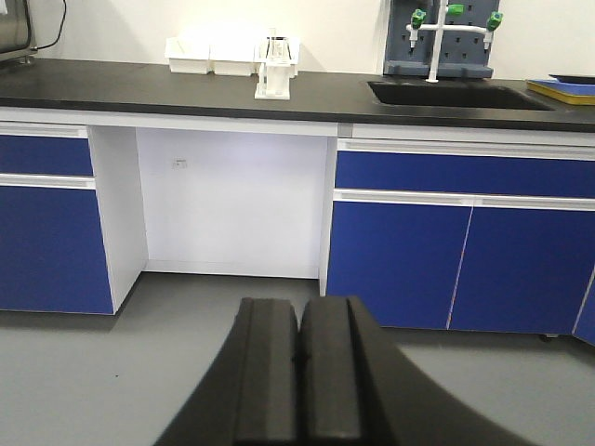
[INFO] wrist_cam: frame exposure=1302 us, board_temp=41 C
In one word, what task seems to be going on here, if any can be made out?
unclear
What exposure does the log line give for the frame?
1302 us
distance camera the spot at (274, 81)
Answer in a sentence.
The spot at (274, 81) lies at roughly 1.3m from the camera.
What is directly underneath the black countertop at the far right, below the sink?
blue cabinets
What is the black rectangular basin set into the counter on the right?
a sink
